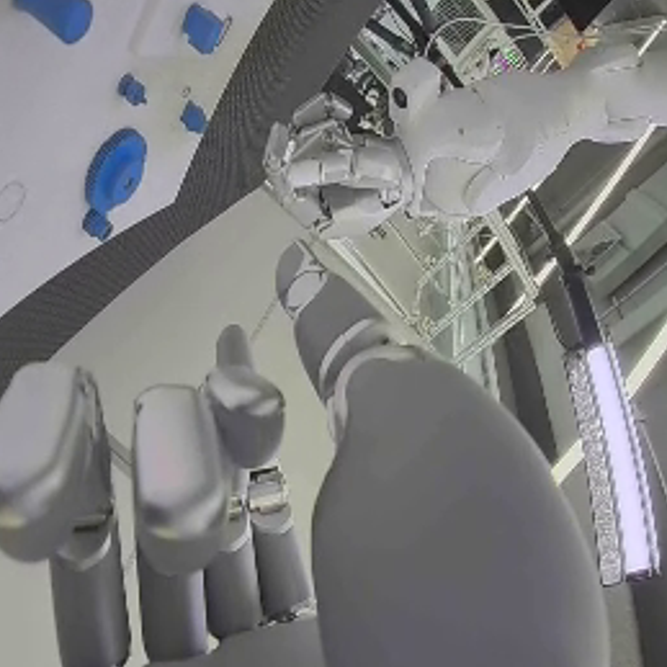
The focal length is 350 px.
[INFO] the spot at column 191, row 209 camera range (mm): 516
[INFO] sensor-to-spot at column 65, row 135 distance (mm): 178
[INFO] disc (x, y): column 114, row 171
